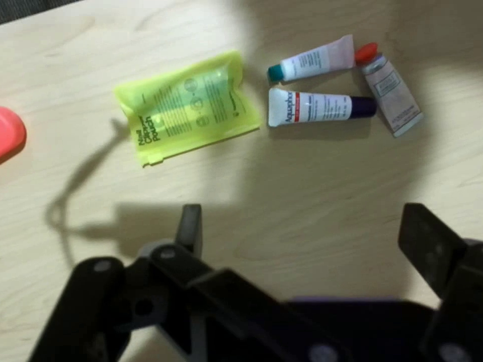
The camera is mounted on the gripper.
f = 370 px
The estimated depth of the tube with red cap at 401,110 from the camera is 12 in.
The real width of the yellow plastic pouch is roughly 2 in.
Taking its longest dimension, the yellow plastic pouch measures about 3 in.
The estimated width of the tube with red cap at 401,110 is 1 in.
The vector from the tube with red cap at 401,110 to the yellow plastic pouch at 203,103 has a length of 6 in.
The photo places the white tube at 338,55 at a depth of 11 in.
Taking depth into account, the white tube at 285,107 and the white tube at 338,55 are 2 in apart.
